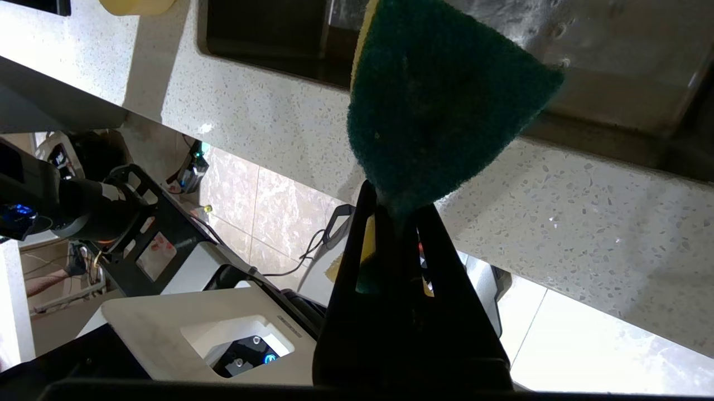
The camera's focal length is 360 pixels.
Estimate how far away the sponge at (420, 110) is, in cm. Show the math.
Physical span ~ 4.9 cm
Opposite edges: (373, 184), (478, 22)
Span in the image = sqrt((478 - 373)**2 + (184 - 22)**2) = 193 px
Distance from the camera = focal length * physical span / span in the image = 360 * 4.9 / 193 = 9.1 cm
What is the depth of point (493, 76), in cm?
9.2
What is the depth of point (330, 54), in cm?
55.8
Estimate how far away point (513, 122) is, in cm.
9.3
